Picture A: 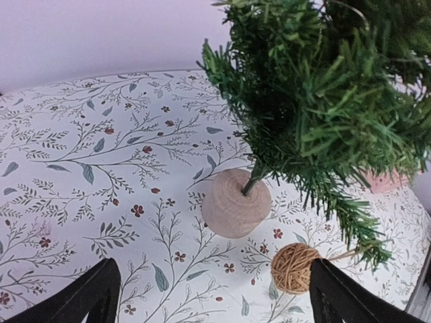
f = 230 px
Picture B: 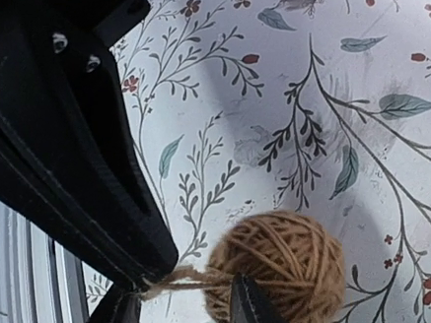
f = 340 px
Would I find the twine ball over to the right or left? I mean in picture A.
Right
